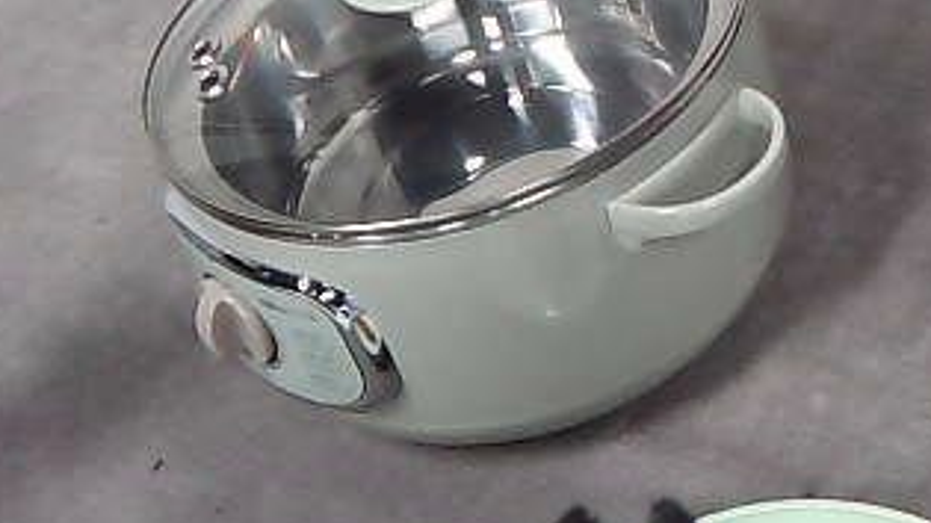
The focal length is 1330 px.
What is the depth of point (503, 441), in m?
0.519
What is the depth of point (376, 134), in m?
0.594
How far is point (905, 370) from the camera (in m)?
0.524
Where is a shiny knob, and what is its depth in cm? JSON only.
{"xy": [234, 335], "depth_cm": 49.0}
